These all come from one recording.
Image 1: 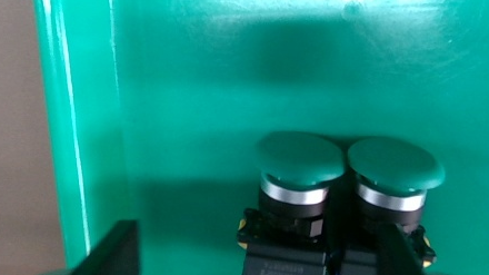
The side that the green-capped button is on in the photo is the right.
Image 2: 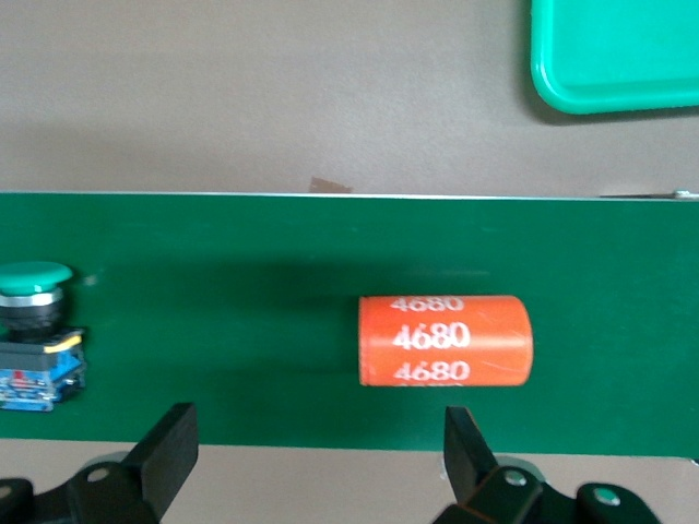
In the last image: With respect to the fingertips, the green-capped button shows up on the left side of the frame.
